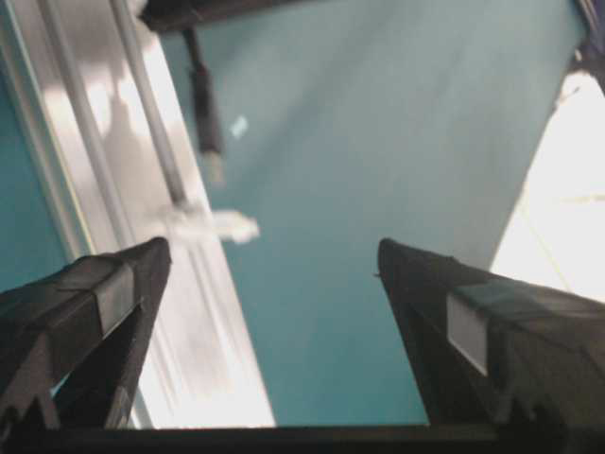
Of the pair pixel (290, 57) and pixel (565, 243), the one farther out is pixel (565, 243).
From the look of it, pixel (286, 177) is 34.4 cm from the camera.
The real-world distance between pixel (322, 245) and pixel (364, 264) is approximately 3.9 cm.
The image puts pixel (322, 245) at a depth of 36.1 cm.
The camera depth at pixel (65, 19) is 23.2 cm.
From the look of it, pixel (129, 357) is 13.2 cm from the camera.
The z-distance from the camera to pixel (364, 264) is 38.5 cm.
